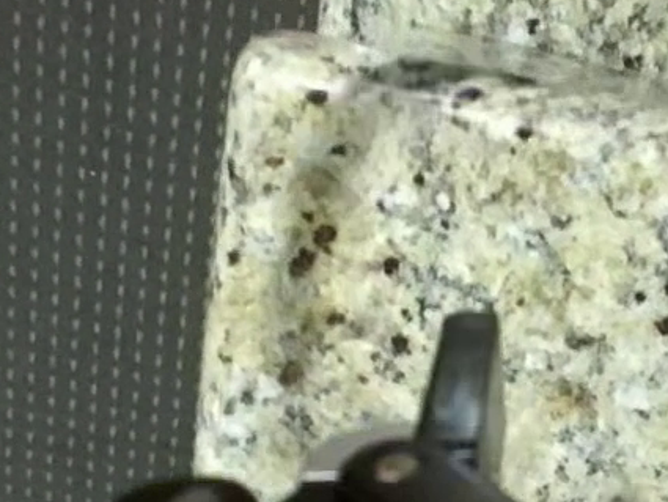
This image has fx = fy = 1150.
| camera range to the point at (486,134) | 32 centimetres |
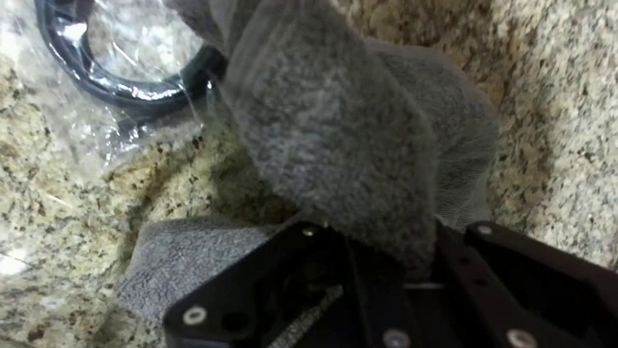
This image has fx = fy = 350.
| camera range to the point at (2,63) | 25 centimetres |
